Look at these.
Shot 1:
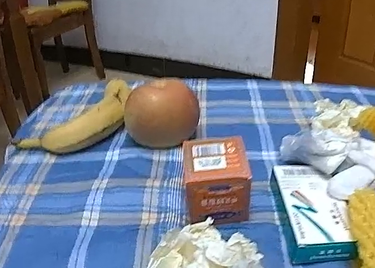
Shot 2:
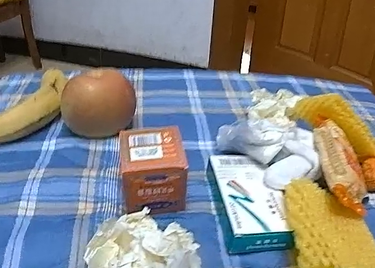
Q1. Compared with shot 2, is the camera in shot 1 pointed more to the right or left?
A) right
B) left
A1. B) left

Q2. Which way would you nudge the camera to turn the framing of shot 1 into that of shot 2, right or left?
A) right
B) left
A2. A) right

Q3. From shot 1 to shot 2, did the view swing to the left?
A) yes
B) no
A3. B) no

